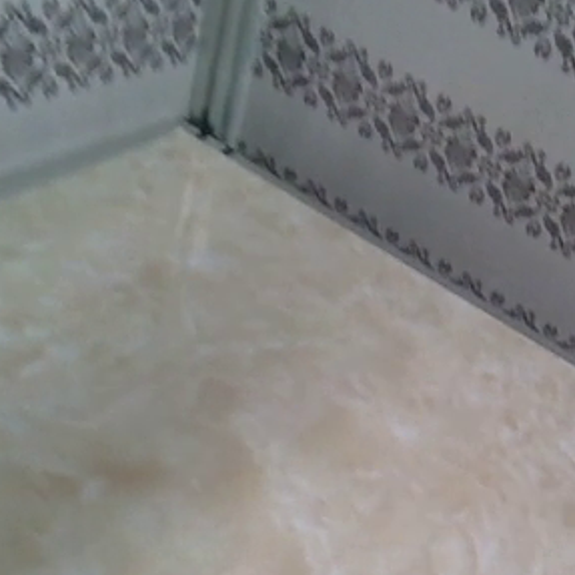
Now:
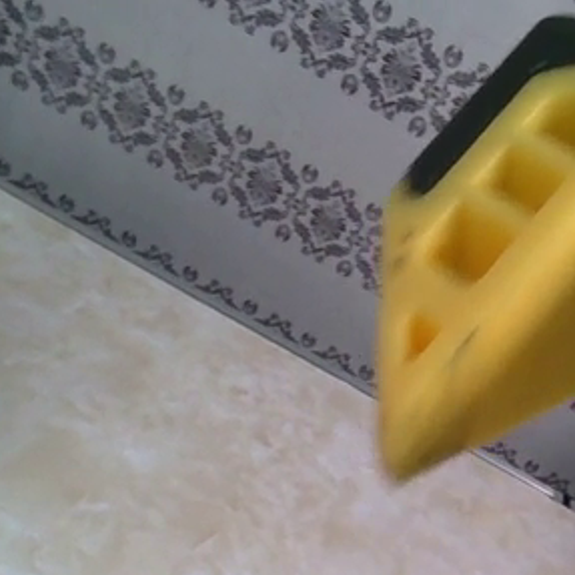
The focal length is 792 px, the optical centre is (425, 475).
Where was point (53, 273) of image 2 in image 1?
[334, 268]
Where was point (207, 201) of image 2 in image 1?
[465, 200]
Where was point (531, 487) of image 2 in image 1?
out of view
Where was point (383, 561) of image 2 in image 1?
out of view
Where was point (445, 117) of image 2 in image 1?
out of view
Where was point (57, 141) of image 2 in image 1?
[336, 150]
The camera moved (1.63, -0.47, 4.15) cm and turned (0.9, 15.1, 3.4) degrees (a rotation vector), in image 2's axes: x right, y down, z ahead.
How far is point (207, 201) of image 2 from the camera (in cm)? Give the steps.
Same point in image 1: (465, 200)
Lens distortion: small
Without the rotation = (465, 200) rotated by (-0.9, -15.1, -3.4) degrees = (238, 212)
Shift in x = 238 - 207 = 31 px
Pixels from centre = 238 - 425 = -187 px
Depth = (focal length · move right - pixels from centre · move ahead) / shift = (792 · 1.63 - (-187) · 4.15) / 31 = (1290.96 - (-776.05)) / 31 = 2067.01 / 31 = 66.7 cm
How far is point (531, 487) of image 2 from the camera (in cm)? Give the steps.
Same point in image 1: out of view, so can't triangulate
Depth ≈ 65.5 cm
